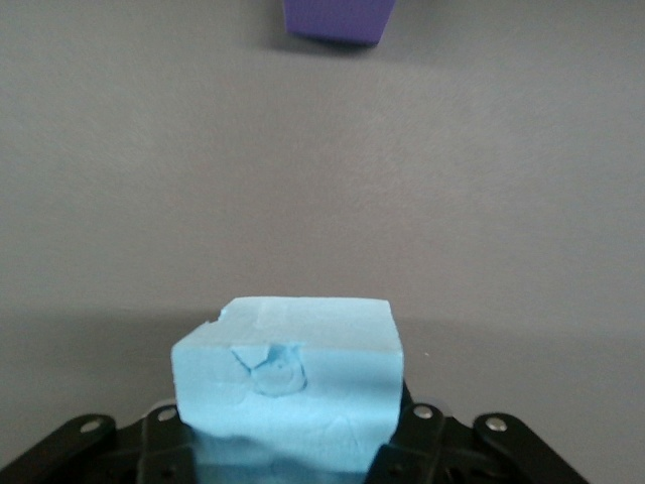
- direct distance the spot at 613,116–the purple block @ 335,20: 20.3cm
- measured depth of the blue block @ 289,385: 10.3cm
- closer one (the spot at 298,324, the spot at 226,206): The spot at 298,324
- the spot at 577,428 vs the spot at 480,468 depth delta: 17.1cm
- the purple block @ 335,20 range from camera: 23.3cm
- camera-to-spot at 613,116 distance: 26.8cm
